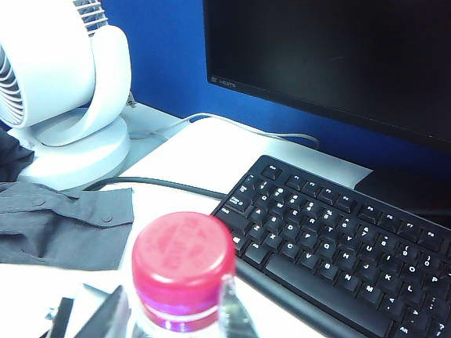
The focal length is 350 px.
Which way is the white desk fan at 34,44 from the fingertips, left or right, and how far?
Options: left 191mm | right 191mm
left 191mm
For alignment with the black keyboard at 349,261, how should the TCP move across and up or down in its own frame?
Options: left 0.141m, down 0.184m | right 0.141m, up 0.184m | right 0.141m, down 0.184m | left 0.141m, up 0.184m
right 0.141m, down 0.184m
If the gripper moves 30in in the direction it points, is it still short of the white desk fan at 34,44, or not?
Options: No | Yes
No
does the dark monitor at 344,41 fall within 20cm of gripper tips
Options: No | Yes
No
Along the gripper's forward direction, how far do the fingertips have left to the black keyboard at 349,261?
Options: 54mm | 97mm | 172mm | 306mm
172mm
